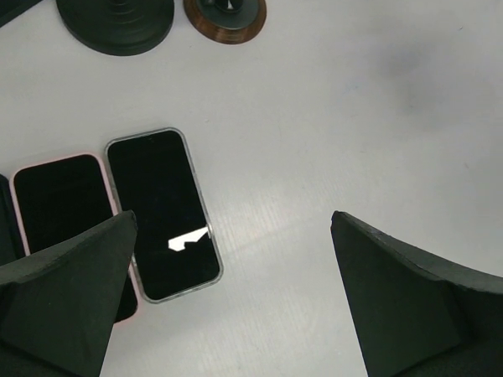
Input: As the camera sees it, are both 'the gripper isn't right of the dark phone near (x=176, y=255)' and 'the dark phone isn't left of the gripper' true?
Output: no
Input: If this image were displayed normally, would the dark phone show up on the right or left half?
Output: left
